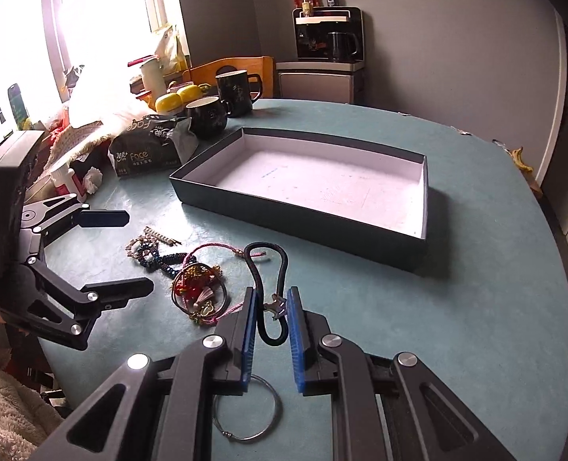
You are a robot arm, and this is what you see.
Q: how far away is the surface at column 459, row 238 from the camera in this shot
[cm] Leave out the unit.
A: 22.0
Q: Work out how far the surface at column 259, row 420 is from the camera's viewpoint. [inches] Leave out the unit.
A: 4.8
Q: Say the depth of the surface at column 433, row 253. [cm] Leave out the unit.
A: 21.1
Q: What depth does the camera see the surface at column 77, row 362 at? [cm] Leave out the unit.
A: 14.2
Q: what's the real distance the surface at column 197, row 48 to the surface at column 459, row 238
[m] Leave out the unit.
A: 1.310
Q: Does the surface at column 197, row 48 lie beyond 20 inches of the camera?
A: yes
